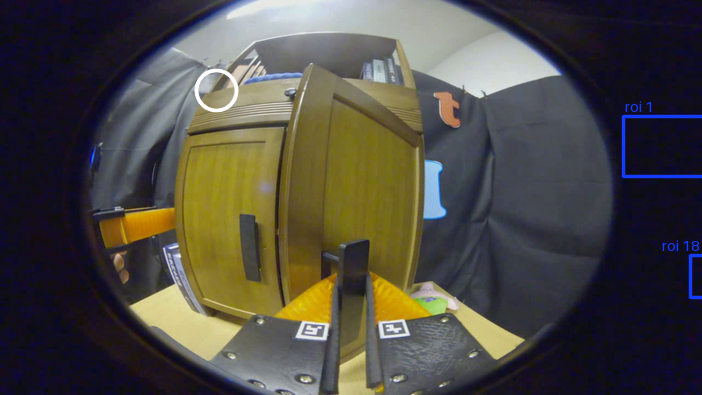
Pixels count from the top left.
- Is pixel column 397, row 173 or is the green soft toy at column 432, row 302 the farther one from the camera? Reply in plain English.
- The green soft toy at column 432, row 302 is the farther one.
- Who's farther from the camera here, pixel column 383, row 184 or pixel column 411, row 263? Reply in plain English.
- Pixel column 411, row 263 is further away.
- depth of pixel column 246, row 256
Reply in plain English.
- Maybe 25.8 centimetres.
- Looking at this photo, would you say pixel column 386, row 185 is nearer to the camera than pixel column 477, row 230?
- Yep.
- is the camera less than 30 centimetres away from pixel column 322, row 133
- Yep.
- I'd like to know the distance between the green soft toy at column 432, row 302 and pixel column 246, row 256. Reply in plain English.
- Looks like 54.3 centimetres.
